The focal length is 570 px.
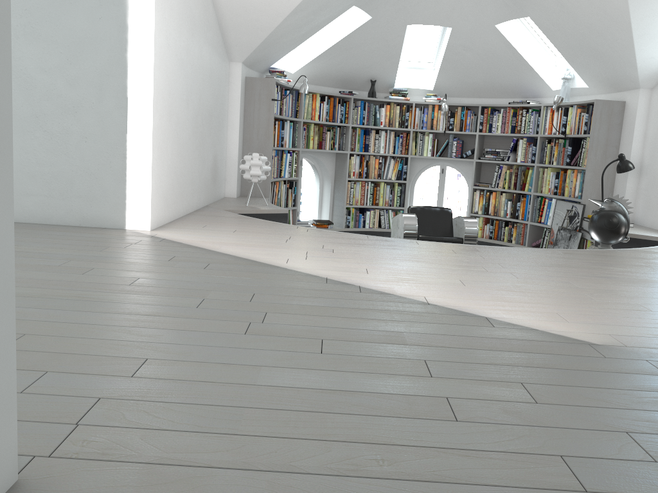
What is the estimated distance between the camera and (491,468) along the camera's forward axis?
1168mm

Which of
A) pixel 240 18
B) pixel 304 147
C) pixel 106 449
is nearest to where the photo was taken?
pixel 106 449

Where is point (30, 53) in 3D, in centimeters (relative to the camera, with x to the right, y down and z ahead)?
(-191, -113, 365)

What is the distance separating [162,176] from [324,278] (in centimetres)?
181

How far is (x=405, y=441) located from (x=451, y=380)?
1.32 ft

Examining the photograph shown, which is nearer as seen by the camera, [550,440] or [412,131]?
[550,440]

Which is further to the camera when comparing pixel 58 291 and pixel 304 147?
pixel 304 147

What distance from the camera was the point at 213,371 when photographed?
1564 millimetres

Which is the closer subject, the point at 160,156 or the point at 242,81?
the point at 160,156

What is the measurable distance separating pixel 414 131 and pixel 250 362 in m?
7.14

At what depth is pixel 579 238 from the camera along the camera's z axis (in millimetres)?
6515

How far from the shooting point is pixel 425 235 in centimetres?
651

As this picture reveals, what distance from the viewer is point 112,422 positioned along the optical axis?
4.12 feet

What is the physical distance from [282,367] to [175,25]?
3.23 m

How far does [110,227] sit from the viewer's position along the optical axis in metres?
3.81

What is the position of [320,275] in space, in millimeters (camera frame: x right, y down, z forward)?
(-40, 229, 2812)

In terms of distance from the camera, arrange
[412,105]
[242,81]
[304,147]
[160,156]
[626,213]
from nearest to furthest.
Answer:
[160,156], [626,213], [242,81], [304,147], [412,105]

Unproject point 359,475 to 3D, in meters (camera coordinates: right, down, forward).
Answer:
(0.06, 0.48, 1.11)

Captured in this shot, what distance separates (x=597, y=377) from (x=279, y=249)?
6.83 feet

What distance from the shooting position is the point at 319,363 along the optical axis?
1.67 metres

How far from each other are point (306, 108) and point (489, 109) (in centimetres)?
258

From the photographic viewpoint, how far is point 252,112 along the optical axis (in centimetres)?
653

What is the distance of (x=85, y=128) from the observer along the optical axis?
3.72 metres
